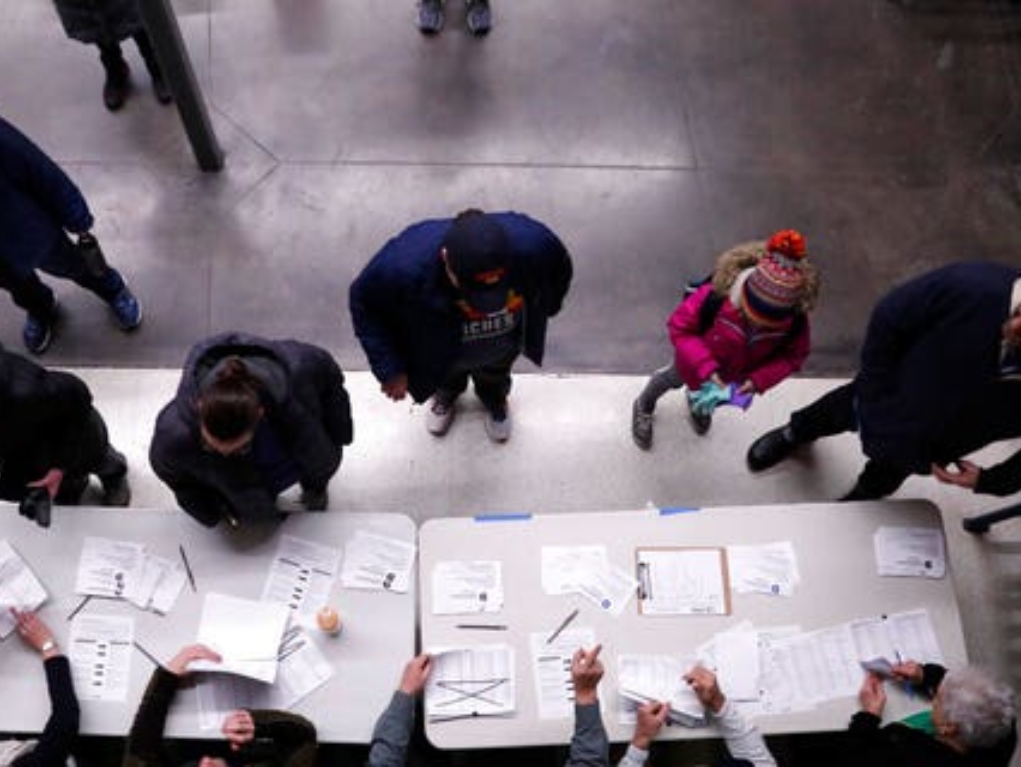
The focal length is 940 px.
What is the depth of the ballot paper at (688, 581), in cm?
274.4
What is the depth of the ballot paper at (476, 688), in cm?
267.0
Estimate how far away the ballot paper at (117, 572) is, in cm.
277.5
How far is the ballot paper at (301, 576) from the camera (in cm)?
276.4
